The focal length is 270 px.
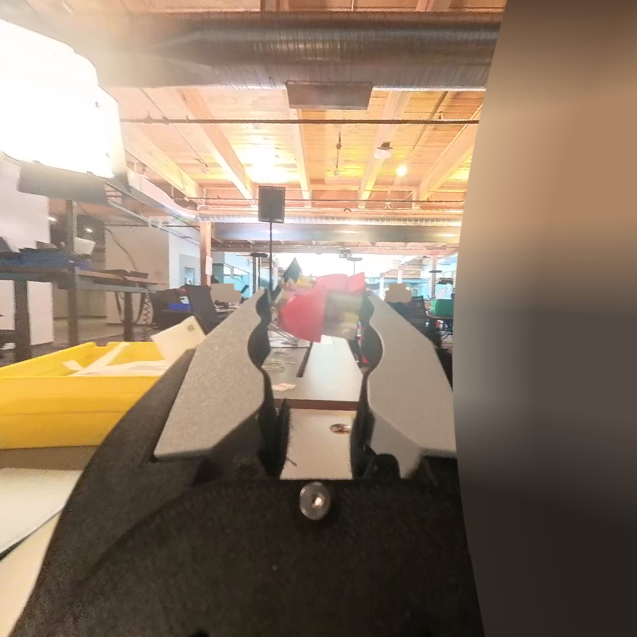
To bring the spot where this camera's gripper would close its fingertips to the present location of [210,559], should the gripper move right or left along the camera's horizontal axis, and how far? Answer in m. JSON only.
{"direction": "left", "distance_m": 0.018}

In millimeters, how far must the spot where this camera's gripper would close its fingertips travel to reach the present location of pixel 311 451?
285

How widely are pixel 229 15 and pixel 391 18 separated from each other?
1088 mm

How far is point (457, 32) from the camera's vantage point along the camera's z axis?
1.805 m

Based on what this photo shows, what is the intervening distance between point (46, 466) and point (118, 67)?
2910 mm

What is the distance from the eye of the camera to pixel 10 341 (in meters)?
2.337

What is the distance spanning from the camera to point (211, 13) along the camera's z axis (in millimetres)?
1798

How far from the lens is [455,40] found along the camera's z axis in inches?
71.96

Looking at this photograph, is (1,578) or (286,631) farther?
(1,578)

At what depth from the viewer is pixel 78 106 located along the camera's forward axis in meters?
0.572

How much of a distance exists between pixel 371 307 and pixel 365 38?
2.573 meters

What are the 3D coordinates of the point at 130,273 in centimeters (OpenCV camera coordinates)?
(-169.3, -40.9, 241.2)

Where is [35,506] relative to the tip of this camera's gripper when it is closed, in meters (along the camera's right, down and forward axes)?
(-0.268, 0.193, 0.101)

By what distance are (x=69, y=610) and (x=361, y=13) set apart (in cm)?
274.4

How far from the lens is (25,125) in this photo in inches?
22.99

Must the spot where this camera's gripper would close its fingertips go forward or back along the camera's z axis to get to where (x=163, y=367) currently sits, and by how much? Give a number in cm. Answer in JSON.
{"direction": "forward", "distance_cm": 33.4}

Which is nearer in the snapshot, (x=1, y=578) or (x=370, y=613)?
(x=370, y=613)

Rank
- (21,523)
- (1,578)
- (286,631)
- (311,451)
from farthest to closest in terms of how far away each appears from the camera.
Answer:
(311,451) > (21,523) > (1,578) > (286,631)

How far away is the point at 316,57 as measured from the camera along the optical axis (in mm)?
1899

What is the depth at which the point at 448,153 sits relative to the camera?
4.307m

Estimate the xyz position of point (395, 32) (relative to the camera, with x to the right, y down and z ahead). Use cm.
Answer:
(52.0, -193.6, 180.8)

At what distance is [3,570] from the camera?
0.194 metres

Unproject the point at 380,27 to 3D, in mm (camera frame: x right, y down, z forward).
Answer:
(416, -1959, 1797)

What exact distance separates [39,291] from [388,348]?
6.362 meters

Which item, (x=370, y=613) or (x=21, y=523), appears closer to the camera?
(x=370, y=613)

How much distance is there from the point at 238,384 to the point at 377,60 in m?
2.647

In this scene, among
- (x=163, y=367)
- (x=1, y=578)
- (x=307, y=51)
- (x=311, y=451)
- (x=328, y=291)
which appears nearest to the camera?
(x=328, y=291)
